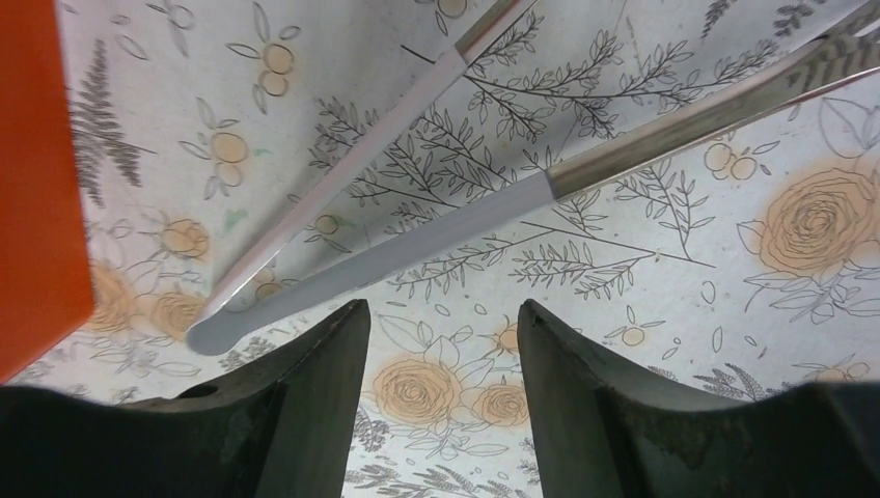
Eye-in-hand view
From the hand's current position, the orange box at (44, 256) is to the left.
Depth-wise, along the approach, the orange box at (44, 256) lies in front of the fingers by 1.9 centimetres.
